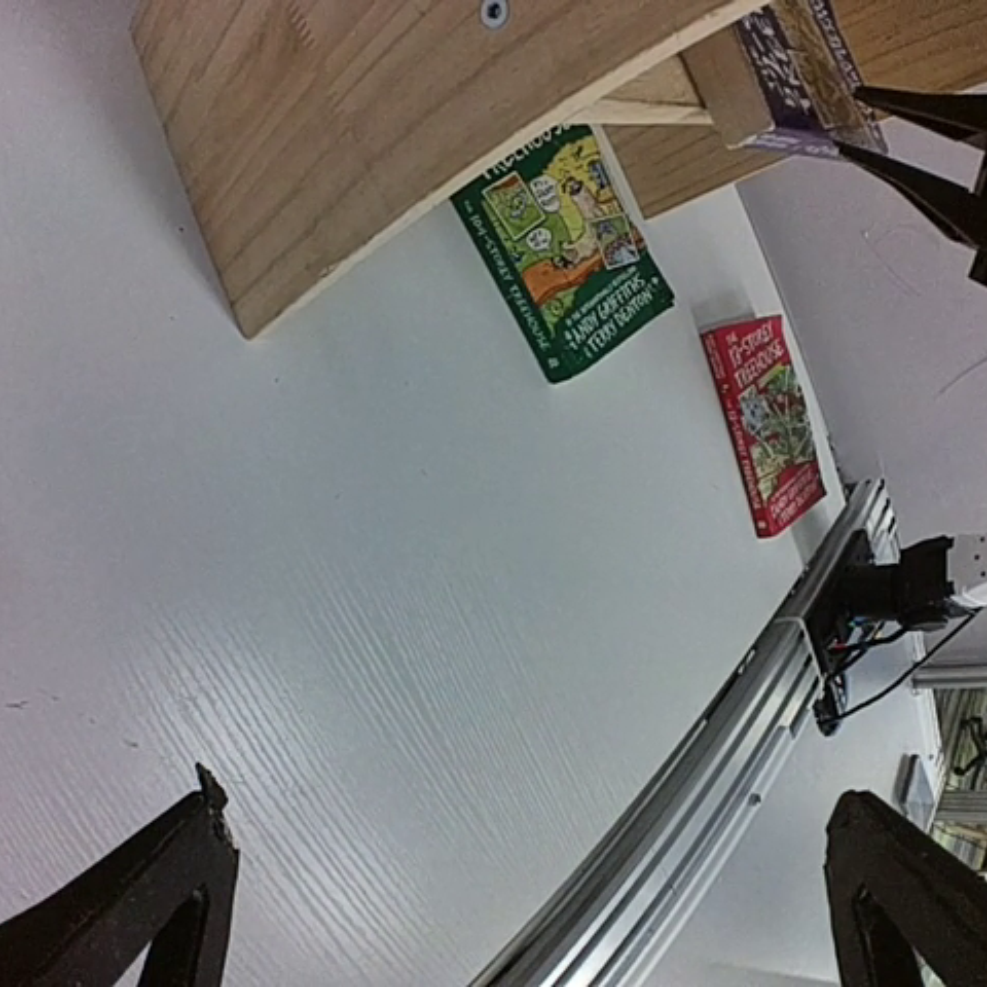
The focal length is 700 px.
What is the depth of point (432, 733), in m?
0.357
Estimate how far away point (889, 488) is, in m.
0.829
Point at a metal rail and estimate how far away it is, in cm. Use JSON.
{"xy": [720, 784], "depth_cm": 51.5}
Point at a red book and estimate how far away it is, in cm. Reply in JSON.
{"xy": [765, 422], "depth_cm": 63.6}
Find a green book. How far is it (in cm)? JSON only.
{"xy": [562, 247], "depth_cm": 45.5}
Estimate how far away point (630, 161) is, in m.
0.559
